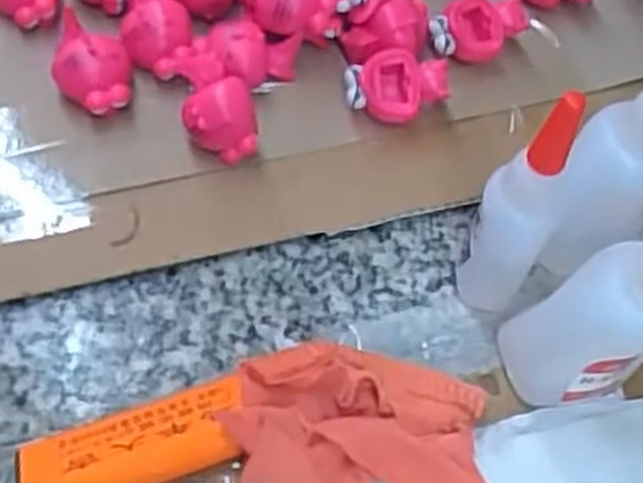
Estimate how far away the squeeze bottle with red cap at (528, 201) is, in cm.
26.3
